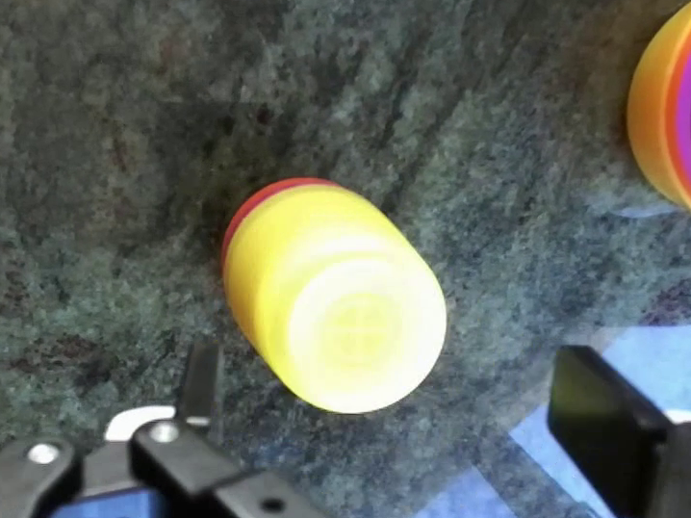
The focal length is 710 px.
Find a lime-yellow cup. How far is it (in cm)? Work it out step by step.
Location: (336, 299)
Endpoints: (260, 353), (402, 235)
Size in pixels = √((402 − 260)² + (353 − 235)²) = 185 px
Physical size ≈ 5.9 cm
Distance from the camera = focal length × physical size ÷ size in pixels = 710 × 5.9 ÷ 185 = 22.6 cm
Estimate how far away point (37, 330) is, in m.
0.33
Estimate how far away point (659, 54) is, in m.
0.29
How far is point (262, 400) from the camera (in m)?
0.35
